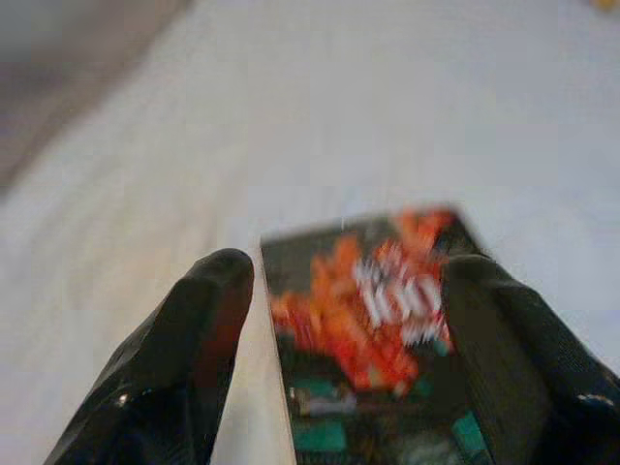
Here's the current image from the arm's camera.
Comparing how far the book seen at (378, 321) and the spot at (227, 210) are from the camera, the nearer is the book seen at (378, 321).
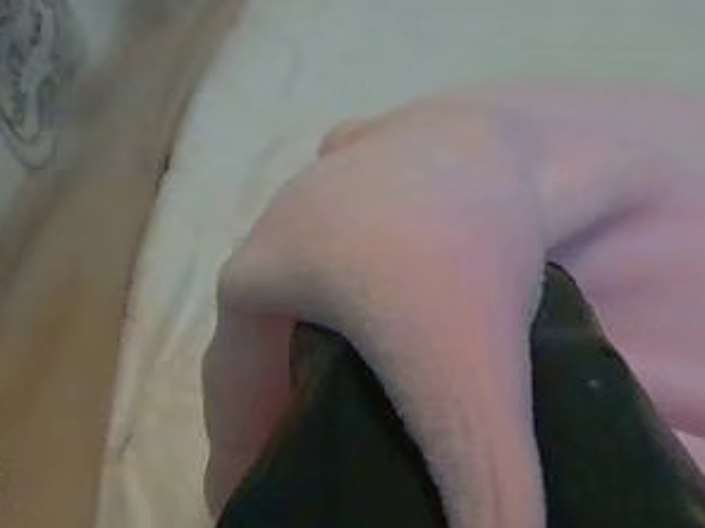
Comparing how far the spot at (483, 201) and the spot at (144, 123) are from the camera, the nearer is the spot at (483, 201).
